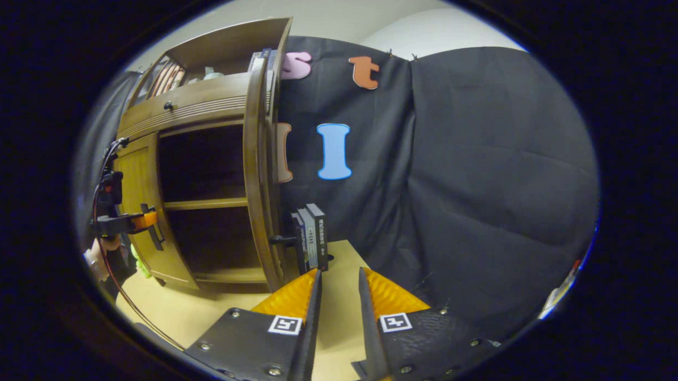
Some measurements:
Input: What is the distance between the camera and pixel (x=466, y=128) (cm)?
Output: Looks like 59.0cm.
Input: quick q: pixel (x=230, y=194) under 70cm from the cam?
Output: Yes
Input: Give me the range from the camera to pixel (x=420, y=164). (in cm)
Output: 85.6cm or so.
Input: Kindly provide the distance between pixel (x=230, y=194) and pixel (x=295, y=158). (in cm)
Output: It comes to 38.8cm.
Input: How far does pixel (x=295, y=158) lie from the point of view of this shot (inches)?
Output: The camera is 30.0in from pixel (x=295, y=158).
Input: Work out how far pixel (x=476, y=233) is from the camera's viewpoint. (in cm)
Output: It's about 57.5cm away.
